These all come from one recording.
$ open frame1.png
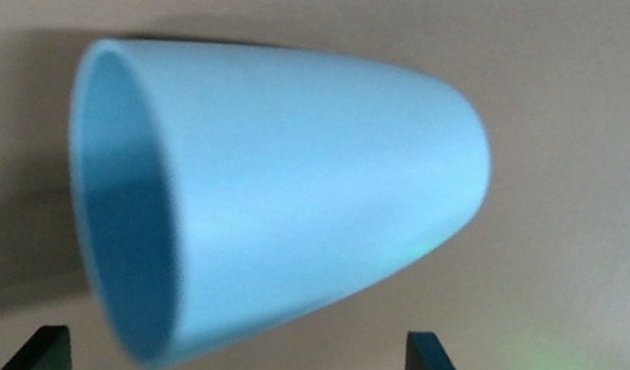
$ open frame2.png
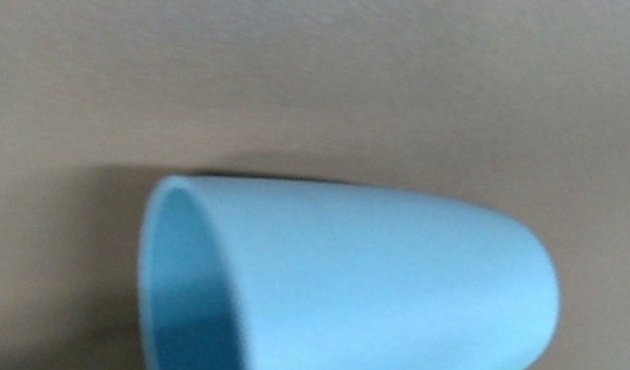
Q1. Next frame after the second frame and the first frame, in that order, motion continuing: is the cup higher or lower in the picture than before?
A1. higher

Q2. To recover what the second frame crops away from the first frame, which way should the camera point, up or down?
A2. down

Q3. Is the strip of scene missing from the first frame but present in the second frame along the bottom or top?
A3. top

